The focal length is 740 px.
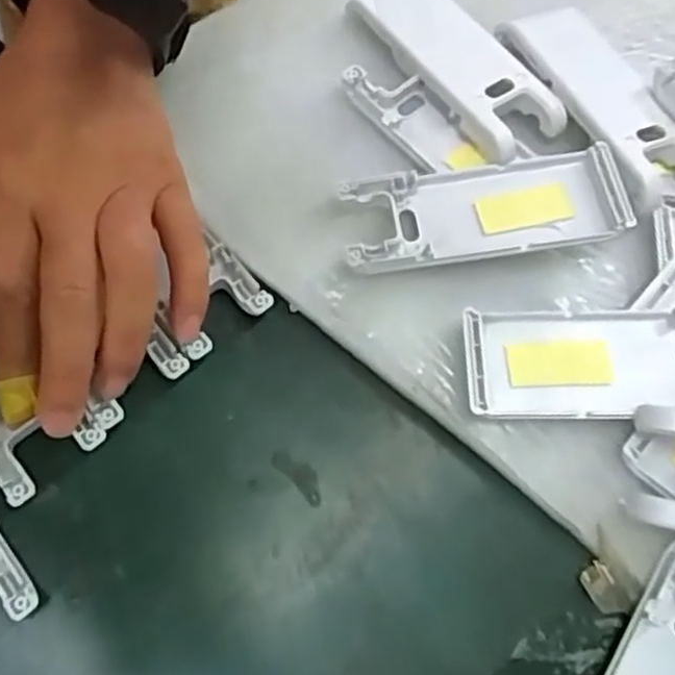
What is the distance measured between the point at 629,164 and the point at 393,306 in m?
0.106

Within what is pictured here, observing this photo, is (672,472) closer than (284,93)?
Yes

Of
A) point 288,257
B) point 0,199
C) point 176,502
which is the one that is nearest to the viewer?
point 0,199

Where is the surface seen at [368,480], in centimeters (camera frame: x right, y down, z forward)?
(1.0, 5.1, 27.5)

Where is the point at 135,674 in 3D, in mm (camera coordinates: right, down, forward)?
(-67, 110, 244)

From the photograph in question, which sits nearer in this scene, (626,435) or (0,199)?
(0,199)

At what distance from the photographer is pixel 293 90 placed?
324 millimetres

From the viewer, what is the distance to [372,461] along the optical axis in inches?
10.89

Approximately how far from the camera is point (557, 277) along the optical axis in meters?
0.313

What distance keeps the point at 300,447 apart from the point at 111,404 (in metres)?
0.071

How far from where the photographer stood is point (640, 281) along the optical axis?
0.307 meters

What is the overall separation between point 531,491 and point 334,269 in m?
0.107

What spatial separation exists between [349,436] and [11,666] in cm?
13.7

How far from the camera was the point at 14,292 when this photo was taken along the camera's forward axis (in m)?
0.244

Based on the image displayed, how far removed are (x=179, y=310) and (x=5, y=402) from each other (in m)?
0.070

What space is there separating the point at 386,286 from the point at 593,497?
103 millimetres

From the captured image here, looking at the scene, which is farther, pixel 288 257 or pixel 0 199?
pixel 288 257

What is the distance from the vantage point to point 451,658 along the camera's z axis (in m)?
0.259

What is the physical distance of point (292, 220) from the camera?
0.986 feet

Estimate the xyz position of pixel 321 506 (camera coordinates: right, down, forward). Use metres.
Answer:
(-0.007, 0.060, 0.271)

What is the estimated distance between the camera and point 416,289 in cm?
29.8

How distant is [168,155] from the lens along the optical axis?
0.907 ft

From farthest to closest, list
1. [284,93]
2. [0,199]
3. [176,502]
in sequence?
[284,93] → [176,502] → [0,199]
